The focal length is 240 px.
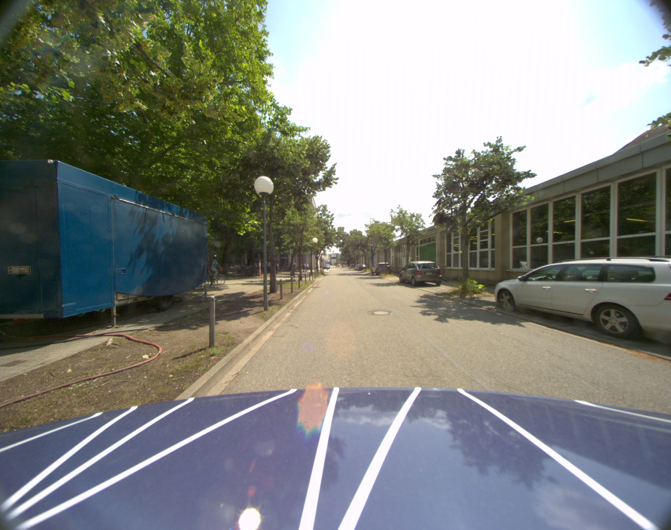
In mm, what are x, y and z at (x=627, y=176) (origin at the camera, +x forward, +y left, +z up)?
(7286, -8839, 2674)

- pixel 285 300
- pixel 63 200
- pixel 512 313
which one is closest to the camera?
pixel 63 200

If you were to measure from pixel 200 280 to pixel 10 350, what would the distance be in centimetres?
420

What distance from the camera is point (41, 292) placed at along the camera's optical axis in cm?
388

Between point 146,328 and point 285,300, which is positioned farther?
point 285,300

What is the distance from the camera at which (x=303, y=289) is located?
14.3 m

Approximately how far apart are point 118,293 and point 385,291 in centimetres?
1212

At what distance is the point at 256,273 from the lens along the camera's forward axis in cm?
2655

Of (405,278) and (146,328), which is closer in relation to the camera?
(146,328)

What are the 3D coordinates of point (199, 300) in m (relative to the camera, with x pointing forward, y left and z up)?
(9.69, 5.42, -1.41)

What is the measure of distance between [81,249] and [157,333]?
2.06 m

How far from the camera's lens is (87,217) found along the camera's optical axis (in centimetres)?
444

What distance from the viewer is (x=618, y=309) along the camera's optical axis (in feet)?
14.3

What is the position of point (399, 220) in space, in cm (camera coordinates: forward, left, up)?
(1902, -506, 345)

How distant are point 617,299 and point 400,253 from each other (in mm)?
31796

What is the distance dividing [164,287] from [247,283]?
1098cm

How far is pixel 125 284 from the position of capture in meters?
5.23

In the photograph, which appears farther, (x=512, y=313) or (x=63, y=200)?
(x=512, y=313)

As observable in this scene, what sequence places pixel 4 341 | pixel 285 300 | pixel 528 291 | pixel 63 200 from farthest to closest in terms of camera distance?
pixel 285 300, pixel 528 291, pixel 4 341, pixel 63 200

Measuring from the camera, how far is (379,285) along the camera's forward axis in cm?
1800

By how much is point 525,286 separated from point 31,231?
10.3 m

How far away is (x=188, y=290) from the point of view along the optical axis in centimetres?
746

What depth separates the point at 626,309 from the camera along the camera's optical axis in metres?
4.25
